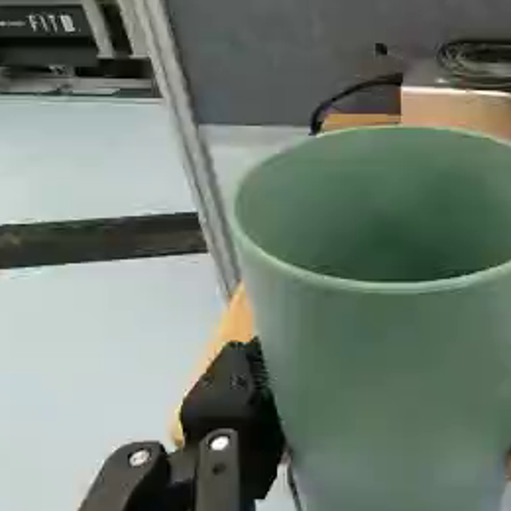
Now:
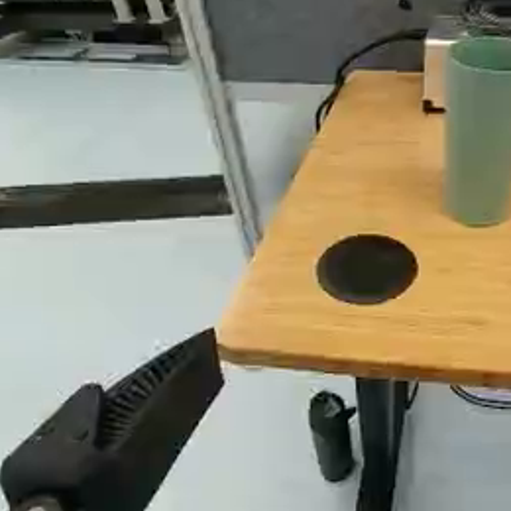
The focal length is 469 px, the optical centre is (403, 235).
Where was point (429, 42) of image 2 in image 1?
[405, 89]
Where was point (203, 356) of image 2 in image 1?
moved
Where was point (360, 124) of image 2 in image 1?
hidden
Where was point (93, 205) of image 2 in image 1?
[67, 244]
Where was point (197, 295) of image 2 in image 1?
[173, 339]
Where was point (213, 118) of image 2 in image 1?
[186, 162]
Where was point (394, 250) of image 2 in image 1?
hidden
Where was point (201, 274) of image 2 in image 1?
[178, 316]
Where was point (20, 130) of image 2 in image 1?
out of view
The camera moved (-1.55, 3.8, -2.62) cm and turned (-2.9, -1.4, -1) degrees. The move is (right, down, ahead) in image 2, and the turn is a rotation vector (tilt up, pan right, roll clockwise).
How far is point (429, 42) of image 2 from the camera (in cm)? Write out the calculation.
Match in image 1: (405, 89)
Lens distortion: small
Corrected for the turn = (405, 89) rotated by (2.9, 1.4, 1) degrees = (419, 63)
Shift in y = 63 − 42 = 21 px
Pixels from centre = 63 − 235 = -172 px
Depth = (focal length × move down − pixels from centre × move ahead) / shift = (469 × 3.8 − (-172) × (-2.62)) / 21 = (1782.2 − 450.64) / 21 = 1331.56 / 21 = 63.4 cm
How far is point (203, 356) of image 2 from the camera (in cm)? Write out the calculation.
Match in image 1: it moved, so can't triangulate
Depth by eye ≈ 16.6 cm
